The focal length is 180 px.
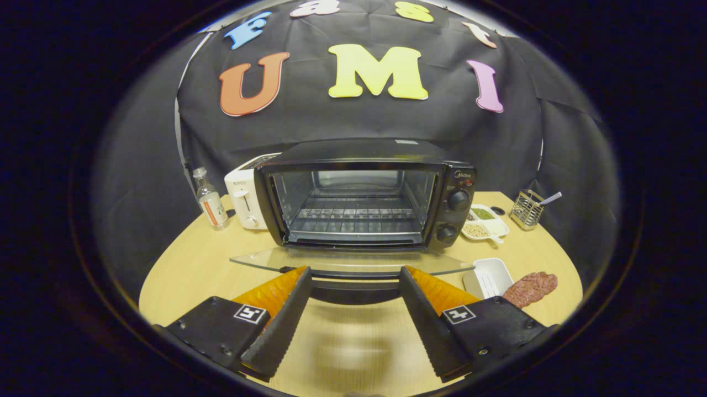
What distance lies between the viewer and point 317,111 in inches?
20.86

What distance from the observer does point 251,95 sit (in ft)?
1.495

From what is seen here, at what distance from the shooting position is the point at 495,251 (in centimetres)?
29.9

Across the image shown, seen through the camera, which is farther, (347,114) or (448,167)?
(347,114)

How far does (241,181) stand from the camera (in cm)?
31.7

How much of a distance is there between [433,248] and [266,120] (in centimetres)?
68.6

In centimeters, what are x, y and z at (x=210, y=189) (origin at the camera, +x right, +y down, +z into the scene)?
(-39.7, -3.7, 34.9)

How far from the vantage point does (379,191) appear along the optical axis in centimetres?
47.4

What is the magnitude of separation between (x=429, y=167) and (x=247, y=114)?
66.5cm

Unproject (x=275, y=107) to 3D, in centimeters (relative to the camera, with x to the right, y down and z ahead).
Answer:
(-29.8, -38.8, 50.3)

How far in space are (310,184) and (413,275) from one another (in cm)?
39.0

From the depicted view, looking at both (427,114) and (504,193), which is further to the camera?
(504,193)

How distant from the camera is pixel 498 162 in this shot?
61.4 cm

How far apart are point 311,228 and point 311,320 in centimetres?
20.0

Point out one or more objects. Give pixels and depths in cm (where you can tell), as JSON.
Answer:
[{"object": "round wooden table", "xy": [188, 270]}, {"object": "wire holder", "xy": [527, 209]}, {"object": "white pop-up toaster", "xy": [244, 199], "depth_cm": 33.5}, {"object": "small clear glass bottle", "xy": [210, 199]}]

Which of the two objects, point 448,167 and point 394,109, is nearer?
point 448,167

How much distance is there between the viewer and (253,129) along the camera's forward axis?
52.6cm

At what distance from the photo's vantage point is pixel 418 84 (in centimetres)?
48.5
